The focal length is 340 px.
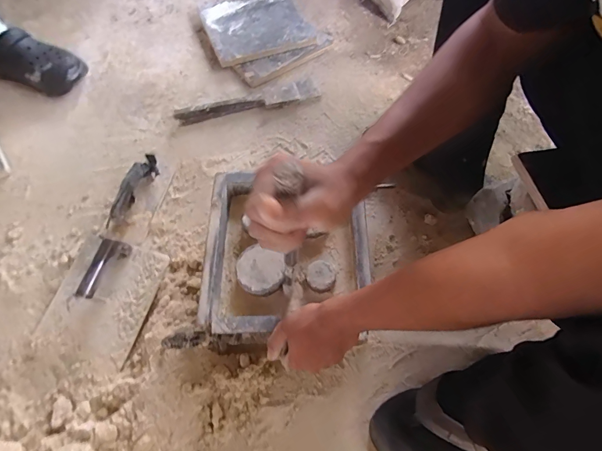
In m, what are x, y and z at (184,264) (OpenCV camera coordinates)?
(-0.202, 0.067, 0.628)

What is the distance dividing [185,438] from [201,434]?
0.025m

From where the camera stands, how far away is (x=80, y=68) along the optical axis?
760 mm

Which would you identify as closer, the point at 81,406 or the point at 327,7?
the point at 81,406

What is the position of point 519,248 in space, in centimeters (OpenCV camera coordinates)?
(14.3, 1.4, 21.7)

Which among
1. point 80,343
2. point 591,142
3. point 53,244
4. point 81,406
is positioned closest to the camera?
point 591,142

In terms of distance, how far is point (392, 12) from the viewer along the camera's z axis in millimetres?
878

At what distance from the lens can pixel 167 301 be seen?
57.8 cm

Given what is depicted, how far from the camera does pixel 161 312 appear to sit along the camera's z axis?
22.33 inches

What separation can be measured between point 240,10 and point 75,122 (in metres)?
0.489

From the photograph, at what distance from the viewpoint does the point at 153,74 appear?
819 mm

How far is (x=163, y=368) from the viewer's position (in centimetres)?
51.2

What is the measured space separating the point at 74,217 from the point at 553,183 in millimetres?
831

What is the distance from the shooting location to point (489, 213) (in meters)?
0.554

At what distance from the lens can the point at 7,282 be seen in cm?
63.2

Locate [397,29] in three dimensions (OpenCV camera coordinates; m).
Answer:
(0.262, -0.532, 0.887)

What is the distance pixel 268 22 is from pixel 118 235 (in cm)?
63.2

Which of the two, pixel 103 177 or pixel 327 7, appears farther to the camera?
pixel 327 7

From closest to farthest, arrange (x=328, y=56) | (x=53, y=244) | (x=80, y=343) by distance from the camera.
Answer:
(x=80, y=343), (x=53, y=244), (x=328, y=56)

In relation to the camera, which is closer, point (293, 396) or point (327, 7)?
point (293, 396)

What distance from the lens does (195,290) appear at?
600mm

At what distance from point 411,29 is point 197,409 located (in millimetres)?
978

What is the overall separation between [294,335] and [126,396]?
27.5cm
